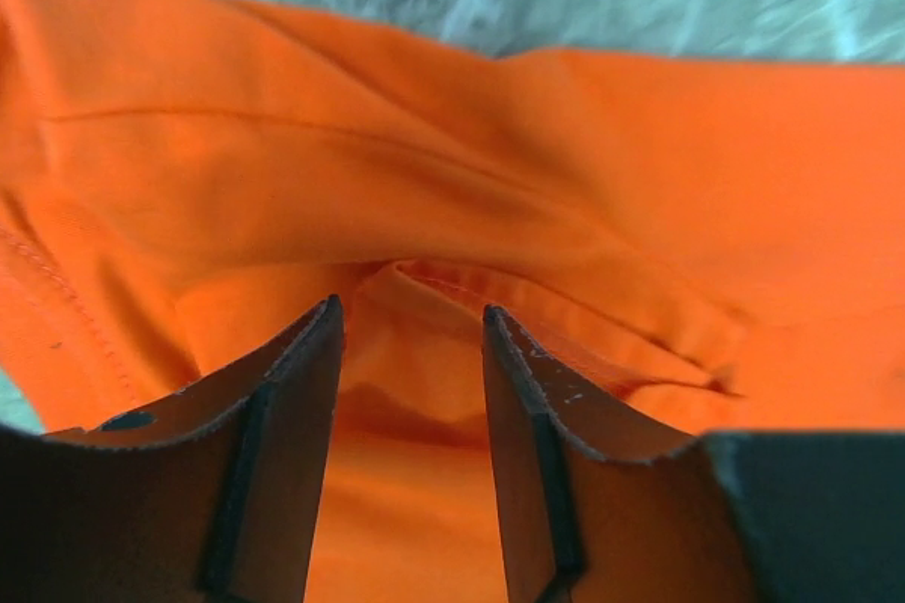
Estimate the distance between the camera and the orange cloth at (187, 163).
Somewhere near 12.1 cm.
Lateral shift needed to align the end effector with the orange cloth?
Around 4.5 cm left.
